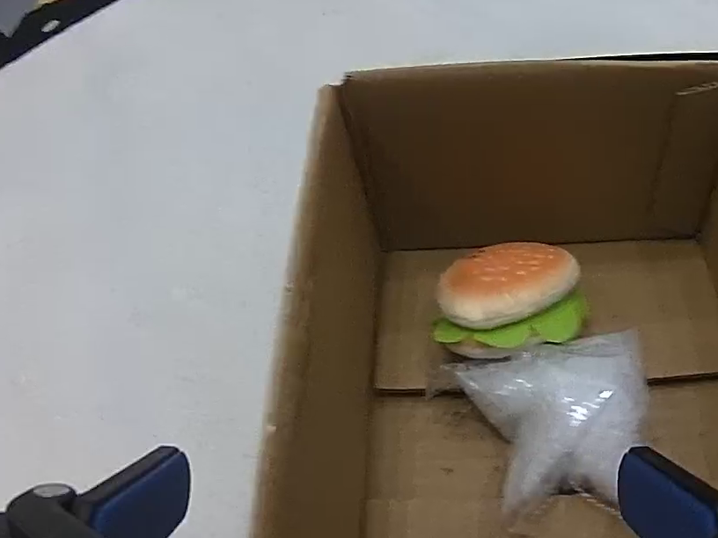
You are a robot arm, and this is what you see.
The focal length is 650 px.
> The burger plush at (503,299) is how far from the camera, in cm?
20.6 centimetres.
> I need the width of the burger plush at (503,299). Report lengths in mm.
46 millimetres.
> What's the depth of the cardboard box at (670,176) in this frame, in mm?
222 millimetres.
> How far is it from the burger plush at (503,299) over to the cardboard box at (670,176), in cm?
8.1 centimetres.
